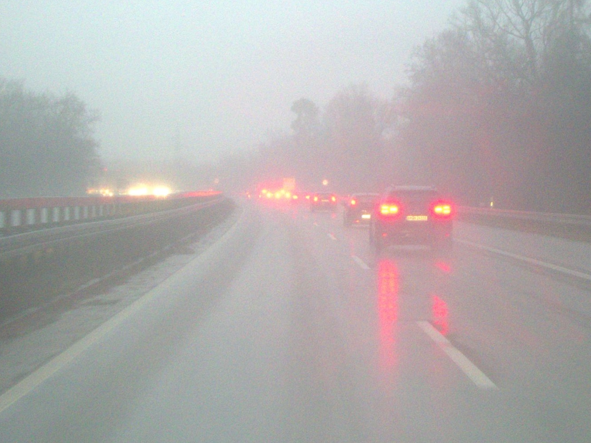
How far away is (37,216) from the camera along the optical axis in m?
24.4

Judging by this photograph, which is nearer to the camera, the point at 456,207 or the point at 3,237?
the point at 3,237

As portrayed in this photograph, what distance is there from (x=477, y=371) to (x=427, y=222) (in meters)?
22.0

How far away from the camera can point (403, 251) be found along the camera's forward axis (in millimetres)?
35179

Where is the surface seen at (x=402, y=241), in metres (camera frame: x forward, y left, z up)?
(35.28, -2.49, -0.46)

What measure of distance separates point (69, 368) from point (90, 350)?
1217 millimetres

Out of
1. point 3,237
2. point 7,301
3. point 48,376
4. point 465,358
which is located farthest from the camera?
point 3,237

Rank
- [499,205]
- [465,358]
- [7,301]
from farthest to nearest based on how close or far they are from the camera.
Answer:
1. [499,205]
2. [7,301]
3. [465,358]

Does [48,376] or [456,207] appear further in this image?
[456,207]

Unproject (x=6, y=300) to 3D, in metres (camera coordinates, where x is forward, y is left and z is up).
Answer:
(15.43, 2.91, -0.79)

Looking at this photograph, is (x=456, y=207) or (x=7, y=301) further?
(x=456, y=207)

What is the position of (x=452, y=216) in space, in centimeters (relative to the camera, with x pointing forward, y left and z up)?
(3503, -362, 11)

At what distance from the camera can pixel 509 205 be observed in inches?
2760

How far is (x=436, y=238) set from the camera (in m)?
35.1

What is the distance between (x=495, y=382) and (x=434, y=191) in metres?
22.9

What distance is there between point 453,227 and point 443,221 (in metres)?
0.29

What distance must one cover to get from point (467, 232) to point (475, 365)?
72.4 feet

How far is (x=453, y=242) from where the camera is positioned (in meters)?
35.2

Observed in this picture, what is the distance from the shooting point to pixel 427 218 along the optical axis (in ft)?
115

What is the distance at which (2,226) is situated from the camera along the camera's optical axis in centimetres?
2170

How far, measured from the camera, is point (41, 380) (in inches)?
481

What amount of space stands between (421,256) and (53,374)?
23195 millimetres

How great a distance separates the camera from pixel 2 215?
2160 centimetres
